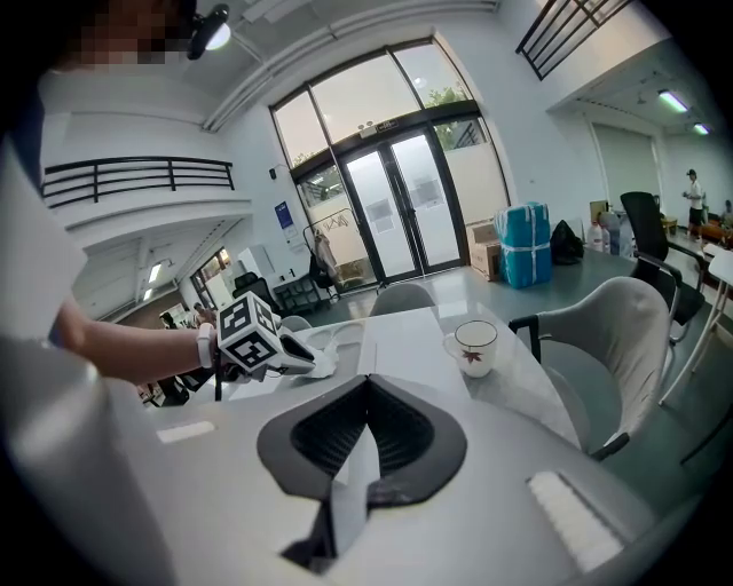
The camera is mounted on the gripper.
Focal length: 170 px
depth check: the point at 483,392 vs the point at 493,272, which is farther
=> Of the point at 483,392 and the point at 493,272, the one with the larger depth is the point at 493,272.
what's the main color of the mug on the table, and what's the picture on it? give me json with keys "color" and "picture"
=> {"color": "white", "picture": "leaf"}
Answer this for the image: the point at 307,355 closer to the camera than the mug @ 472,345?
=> no
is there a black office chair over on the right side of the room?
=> yes, there is
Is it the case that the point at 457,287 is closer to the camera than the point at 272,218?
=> yes
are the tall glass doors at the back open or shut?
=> the glass doors are shut.
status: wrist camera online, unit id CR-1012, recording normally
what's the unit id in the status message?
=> CR-1012
